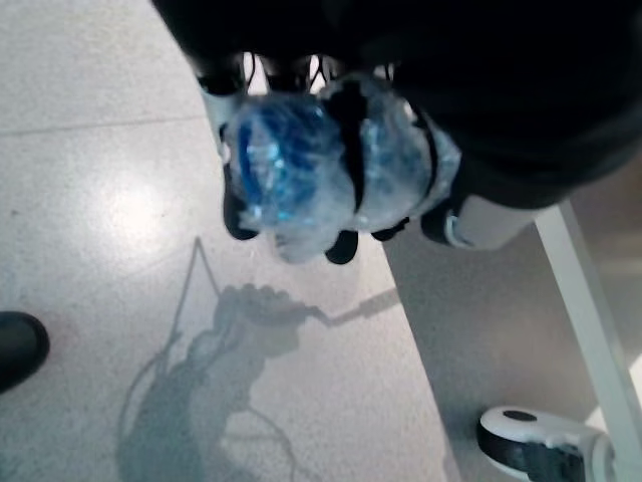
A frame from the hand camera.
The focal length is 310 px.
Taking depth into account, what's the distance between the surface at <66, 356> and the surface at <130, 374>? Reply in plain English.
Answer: About 5.9 centimeters, straight-line.
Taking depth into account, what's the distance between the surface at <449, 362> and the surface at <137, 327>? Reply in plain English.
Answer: About 42.4 centimeters, straight-line.
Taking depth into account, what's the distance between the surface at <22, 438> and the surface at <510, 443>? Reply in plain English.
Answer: About 54.4 centimeters, straight-line.
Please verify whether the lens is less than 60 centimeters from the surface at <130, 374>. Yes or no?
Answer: yes
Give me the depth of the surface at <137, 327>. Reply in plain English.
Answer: It's roughly 33.3 centimeters from the lens.
